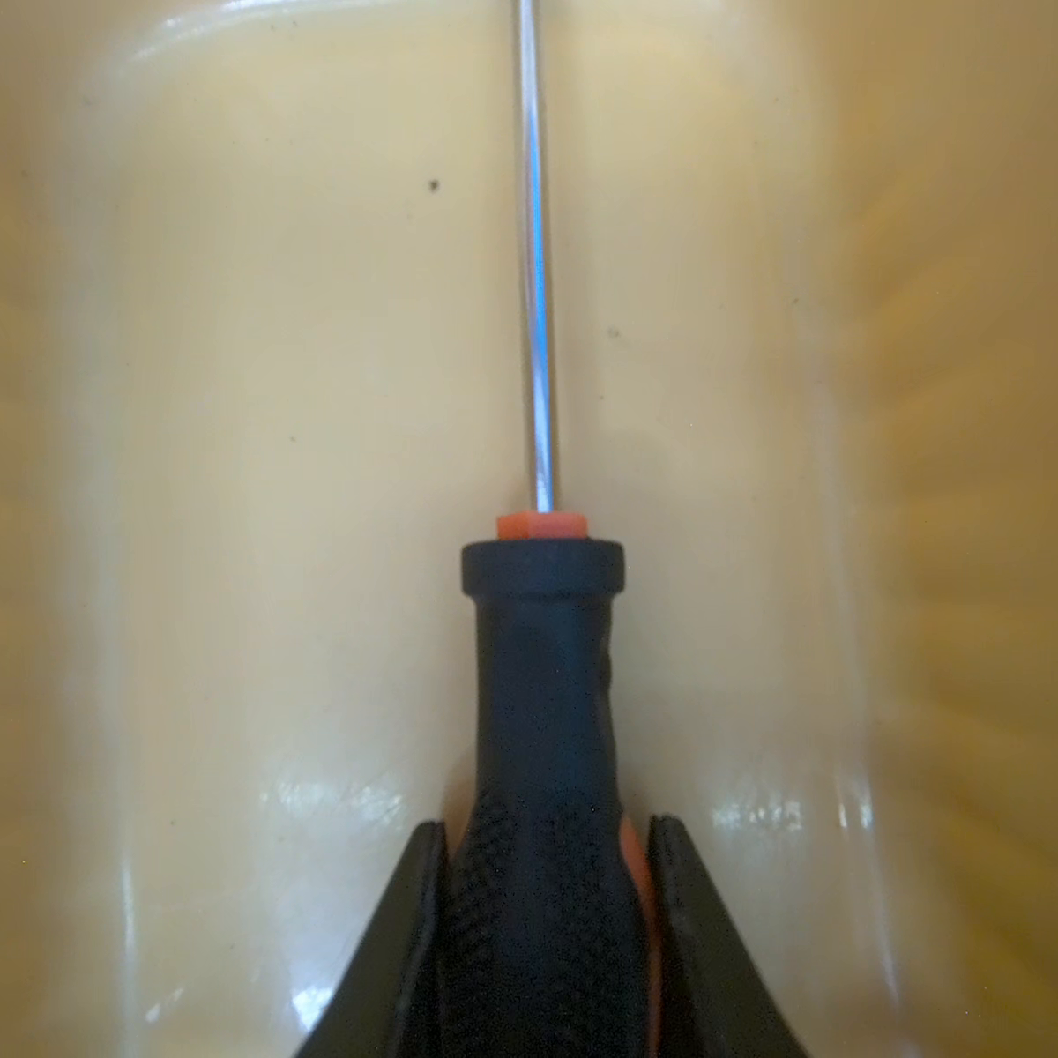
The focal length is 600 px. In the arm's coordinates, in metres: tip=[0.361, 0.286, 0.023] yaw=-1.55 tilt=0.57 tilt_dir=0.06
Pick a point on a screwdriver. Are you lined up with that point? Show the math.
Screwdriver: at (547, 931)
Where the gripper would land: (561, 854)
Offset right in the picture ≈ -0.002 m
Offset up in the picture ≈ 0.001 m
Picture right, in the arm's axes = (cos(yaw), sin(yaw)) = (cos(-1.55), sin(-1.55)) = (0.021, -1.000)
Picture up, in the arm's axes = (-sin(yaw), cos(yaw)) = (1.000, 0.021)
Move = offset right · picture right + offset up · picture up = -0.002 · (0.021, -1.000) + 0.001 · (1.000, 0.021) = (0.001, 0.002) m
Target = tip + move = (0.361, 0.286) + (0.001, 0.002) = (0.362, 0.288) m
Length of the move = √(0.001² + 0.002²) = 0.002 m
Lined up (within 0.02 m)? 0.002 < 0.02, so yes
